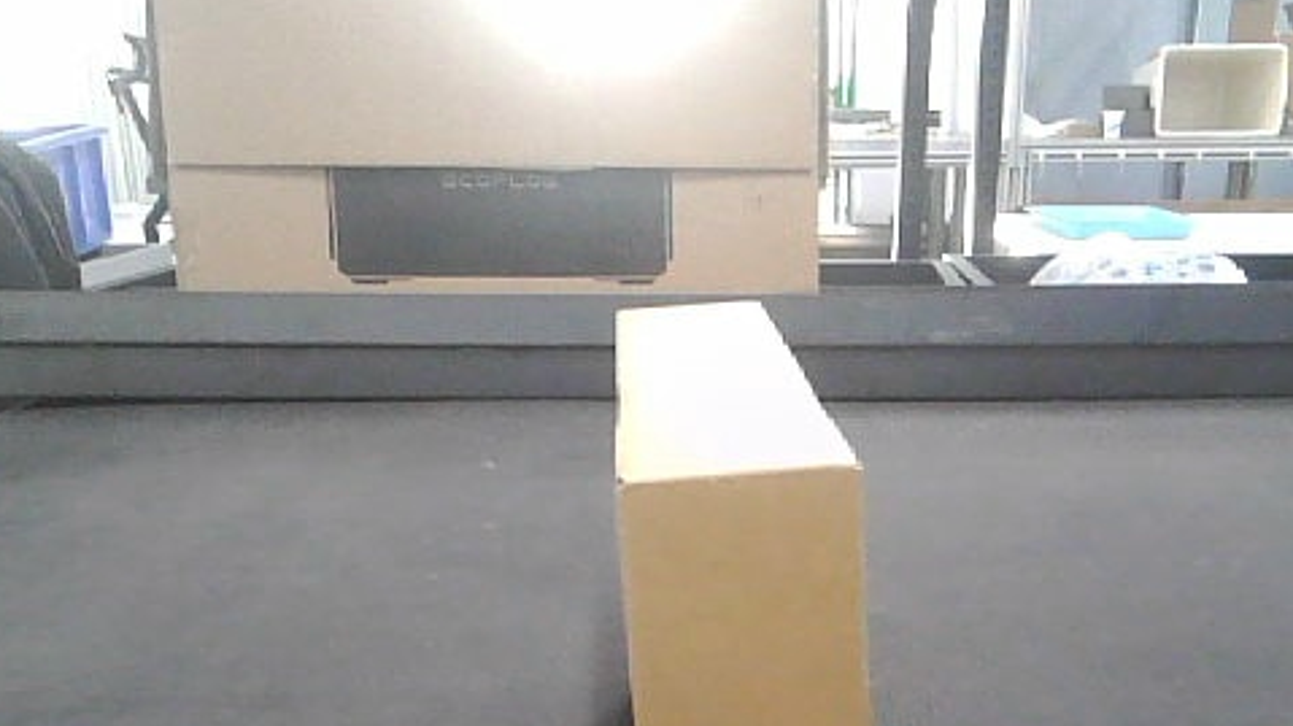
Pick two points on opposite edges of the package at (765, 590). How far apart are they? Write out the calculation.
Physical span ≈ 5.2 cm
Edge pixels: (624, 597), (862, 586)
Span in the image = √((862 − 624)² + (597 − 586)²) = 238 px
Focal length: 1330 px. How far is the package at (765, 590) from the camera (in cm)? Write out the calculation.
Distance = focal length × physical span ÷ span in the image = 1330 × 5.2 ÷ 238 = 29.1 cm
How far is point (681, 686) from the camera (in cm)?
29.9
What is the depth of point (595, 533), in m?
0.70
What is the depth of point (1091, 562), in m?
0.66
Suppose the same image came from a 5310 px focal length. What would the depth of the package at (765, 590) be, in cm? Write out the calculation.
Distance = focal length × physical span ÷ span in the image = 5310 × 5.2 ÷ 238 = 116.0 cm
